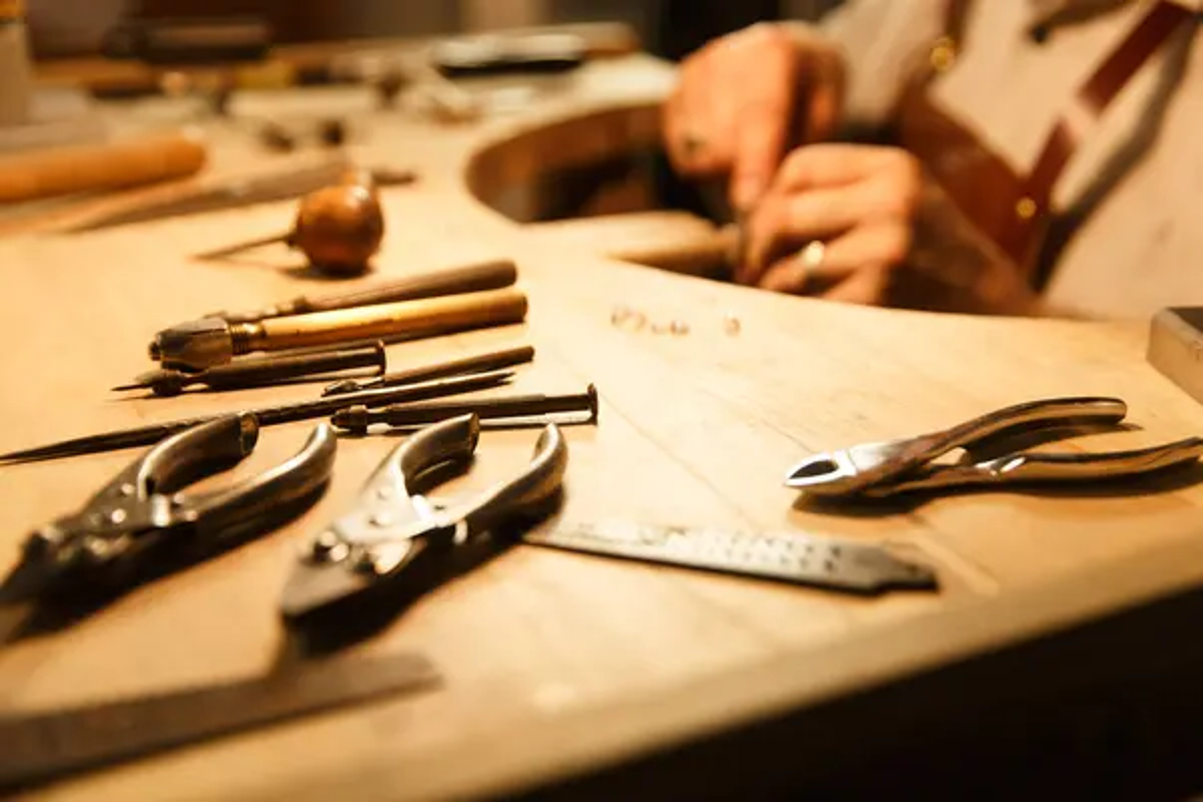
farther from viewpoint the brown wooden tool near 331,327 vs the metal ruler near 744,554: brown wooden tool
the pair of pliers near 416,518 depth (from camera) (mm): 661
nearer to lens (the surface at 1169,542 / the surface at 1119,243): surface at 1169,542
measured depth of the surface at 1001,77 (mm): 1229
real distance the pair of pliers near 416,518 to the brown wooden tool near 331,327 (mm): 208
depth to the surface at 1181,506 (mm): 694
